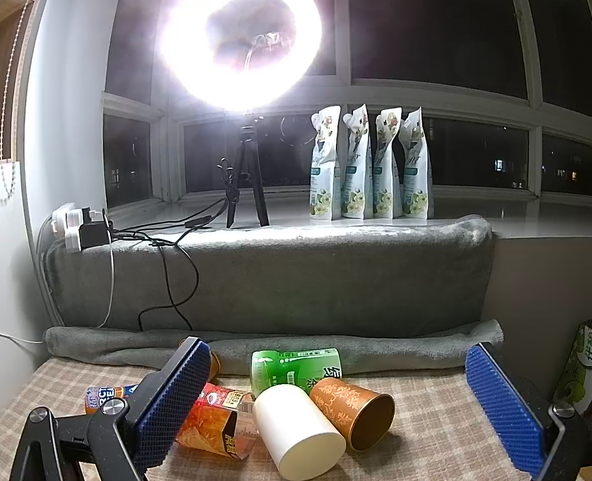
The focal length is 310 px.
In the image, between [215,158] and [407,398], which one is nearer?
[407,398]

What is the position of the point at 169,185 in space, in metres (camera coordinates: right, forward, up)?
(-0.524, 1.195, 0.228)

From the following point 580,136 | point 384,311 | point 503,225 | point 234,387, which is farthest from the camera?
point 580,136

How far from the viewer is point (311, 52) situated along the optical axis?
46.1 cm

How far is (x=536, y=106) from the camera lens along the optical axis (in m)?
1.004

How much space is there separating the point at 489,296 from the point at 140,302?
0.593 meters

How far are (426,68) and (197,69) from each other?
3.300 feet

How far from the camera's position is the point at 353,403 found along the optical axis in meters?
0.288

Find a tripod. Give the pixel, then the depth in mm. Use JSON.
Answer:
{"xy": [248, 152], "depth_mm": 520}

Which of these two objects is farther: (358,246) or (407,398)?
(358,246)

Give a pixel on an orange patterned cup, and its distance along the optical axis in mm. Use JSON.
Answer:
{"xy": [354, 412], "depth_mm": 276}

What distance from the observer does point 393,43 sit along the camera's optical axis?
104.4 centimetres

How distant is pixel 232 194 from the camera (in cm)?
51.9

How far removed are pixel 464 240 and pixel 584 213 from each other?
2.494ft

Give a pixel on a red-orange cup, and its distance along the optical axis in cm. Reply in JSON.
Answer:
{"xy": [216, 422], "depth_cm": 26.7}

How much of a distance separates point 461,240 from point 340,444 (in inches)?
13.24

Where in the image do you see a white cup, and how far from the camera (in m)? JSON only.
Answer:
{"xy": [299, 432], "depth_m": 0.247}

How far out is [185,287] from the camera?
1.528 ft

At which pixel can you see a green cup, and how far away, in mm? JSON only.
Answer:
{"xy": [297, 369], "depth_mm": 372}

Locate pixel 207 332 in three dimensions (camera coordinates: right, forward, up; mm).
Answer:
(-147, 477, -148)

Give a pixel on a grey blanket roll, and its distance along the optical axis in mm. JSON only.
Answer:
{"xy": [384, 344], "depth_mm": 414}

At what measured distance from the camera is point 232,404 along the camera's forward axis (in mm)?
281

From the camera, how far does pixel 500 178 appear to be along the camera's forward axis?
1.149 meters
